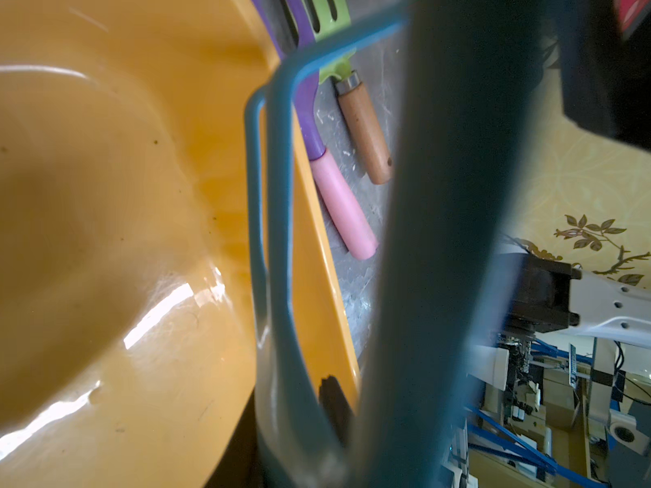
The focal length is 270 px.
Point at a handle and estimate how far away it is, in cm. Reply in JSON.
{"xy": [340, 200], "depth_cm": 19.9}
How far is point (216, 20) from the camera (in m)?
0.080
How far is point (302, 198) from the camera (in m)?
0.103
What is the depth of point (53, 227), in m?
0.095
